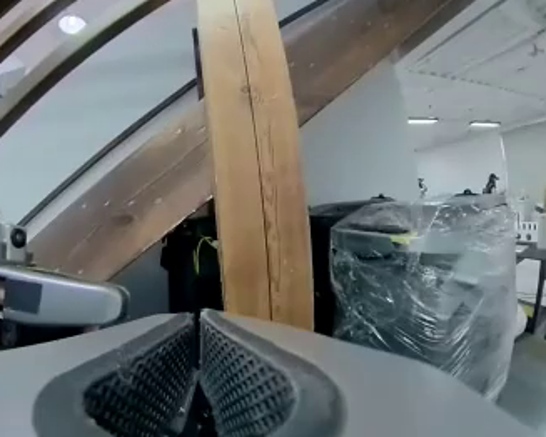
Need to know if the point at <366, 84> is further from the camera than the point at <273, 266>.

Yes.

How far from the camera would you say the point at <166, 297> is, in inches? Leave out the unit.

49.9

Checking: how far is the point at <256, 354> from my camera right now, in inches? Leave out the unit.

3.2

What's the straight distance from the point at <273, 266> over to the point at <174, 180>, in inches? Leave out the unit.

11.3

Kindly provide the distance between the point at <219, 44> and the point at <166, 297>. I need it in inches. Leave out the unit.

49.4

quick q: the point at <219, 44> under 8.5 in from the cam?

No.

